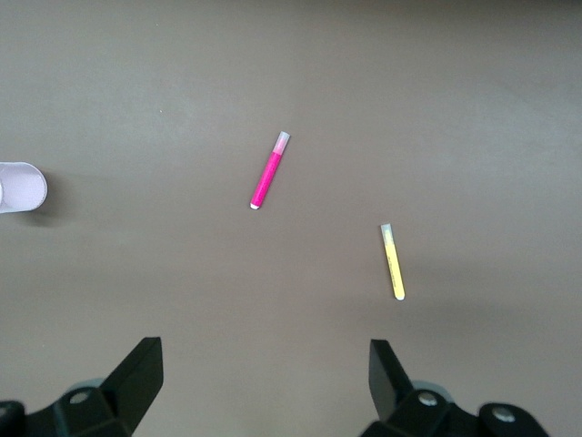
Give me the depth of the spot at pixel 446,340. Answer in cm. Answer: 61.2 cm
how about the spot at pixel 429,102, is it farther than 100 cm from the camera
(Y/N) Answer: N
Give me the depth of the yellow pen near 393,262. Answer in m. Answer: 0.588 m
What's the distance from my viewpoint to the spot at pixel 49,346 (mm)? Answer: 629 mm
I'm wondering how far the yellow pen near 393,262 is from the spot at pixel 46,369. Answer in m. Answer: 0.650 m
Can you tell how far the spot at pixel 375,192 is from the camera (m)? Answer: 0.580 m
